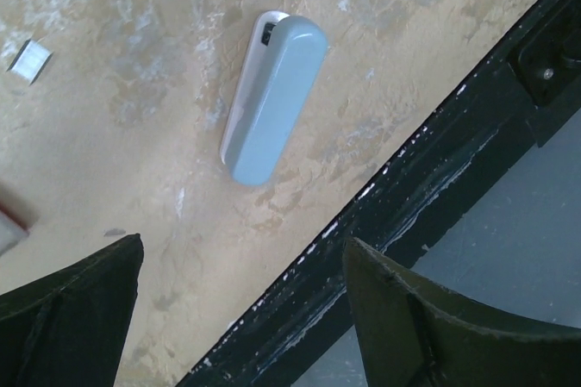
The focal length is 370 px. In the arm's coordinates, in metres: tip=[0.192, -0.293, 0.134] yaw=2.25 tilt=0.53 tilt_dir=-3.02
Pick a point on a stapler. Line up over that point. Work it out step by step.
Stapler: pixel (275, 94)
Where the gripper would land: (196, 151)
Offset right in the picture ≈ 0.038 m
Offset up in the picture ≈ 0.045 m
Picture right, in the arm's axes = (cos(yaw), sin(yaw)) = (cos(2.25), sin(2.25)) = (-0.628, 0.778)
Picture up, in the arm's axes = (-sin(yaw), cos(yaw)) = (-0.778, -0.628)
Move = offset right × picture right + offset up × picture up = 0.038 × (-0.628, 0.778) + 0.045 × (-0.778, -0.628) = (-0.059, 0.001) m
New position = tip + move = (0.192, -0.293) + (-0.059, 0.001) = (0.133, -0.292) m
Distance to move = √((-0.059)² + 0.001²) = 0.059 m
Already lined up (within 0.02 m)? 0.059 ≥ 0.02, so no
